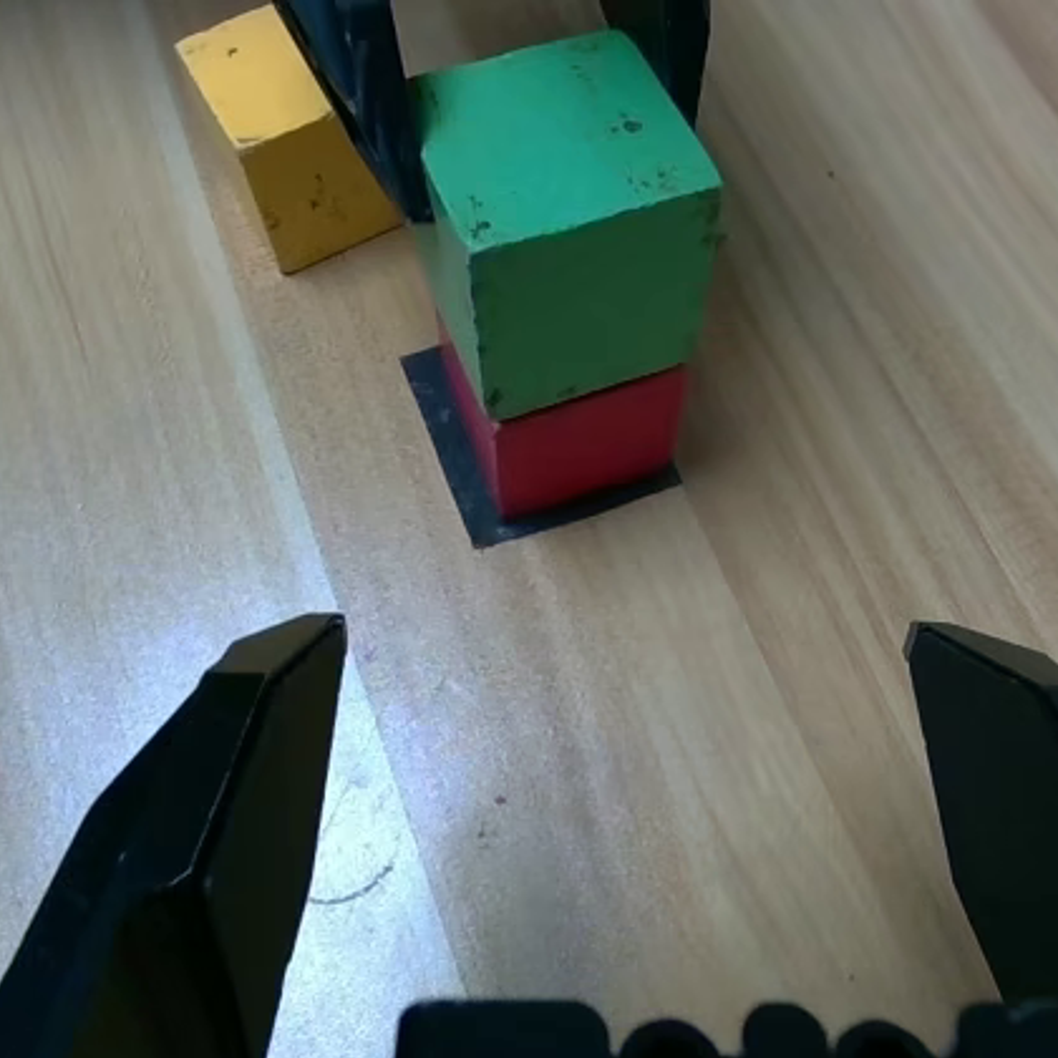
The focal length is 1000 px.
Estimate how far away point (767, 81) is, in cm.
26.9
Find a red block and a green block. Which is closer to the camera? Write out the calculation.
Red block: pixel (610, 439), depth ~ 20.2 cm
Green block: pixel (570, 240), depth ~ 15.1 cm
Depths: 15.1 < 20.2
Answer: green block
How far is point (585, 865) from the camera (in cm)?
19.0
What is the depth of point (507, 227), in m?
0.149
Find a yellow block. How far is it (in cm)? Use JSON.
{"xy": [313, 187], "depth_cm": 22.6}
